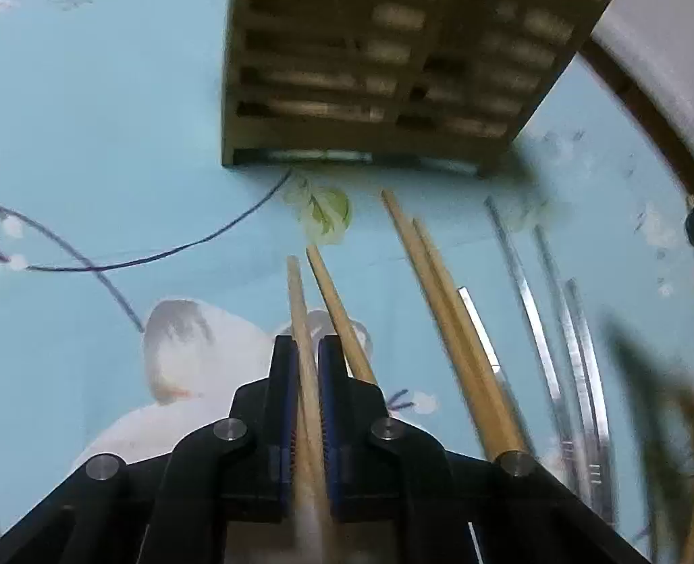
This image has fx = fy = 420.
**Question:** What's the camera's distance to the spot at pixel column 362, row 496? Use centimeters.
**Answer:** Somewhere near 7.2 centimeters.

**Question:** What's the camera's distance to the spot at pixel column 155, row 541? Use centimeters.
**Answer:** Somewhere near 5.2 centimeters.

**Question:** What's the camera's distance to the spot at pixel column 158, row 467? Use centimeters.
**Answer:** Somewhere near 7.2 centimeters.

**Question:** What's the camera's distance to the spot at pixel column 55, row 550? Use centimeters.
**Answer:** Somewhere near 4.8 centimeters.

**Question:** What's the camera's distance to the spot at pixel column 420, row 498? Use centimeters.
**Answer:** Somewhere near 6.7 centimeters.

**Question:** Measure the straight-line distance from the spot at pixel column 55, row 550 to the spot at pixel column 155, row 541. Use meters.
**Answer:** Around 0.019 meters.

